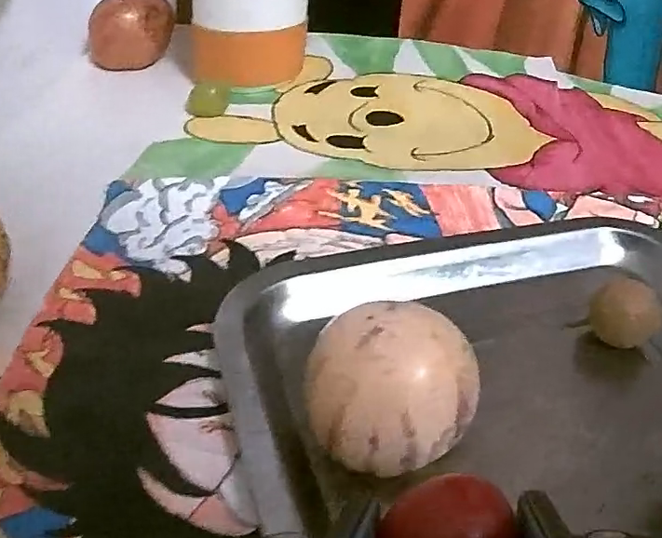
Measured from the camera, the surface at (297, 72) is 472 mm away.
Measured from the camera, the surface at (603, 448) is 210 mm away.
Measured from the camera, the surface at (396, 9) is 730 mm away.
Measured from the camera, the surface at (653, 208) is 312 mm away.
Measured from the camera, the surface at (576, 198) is 319 mm away.
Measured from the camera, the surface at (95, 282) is 281 mm away.
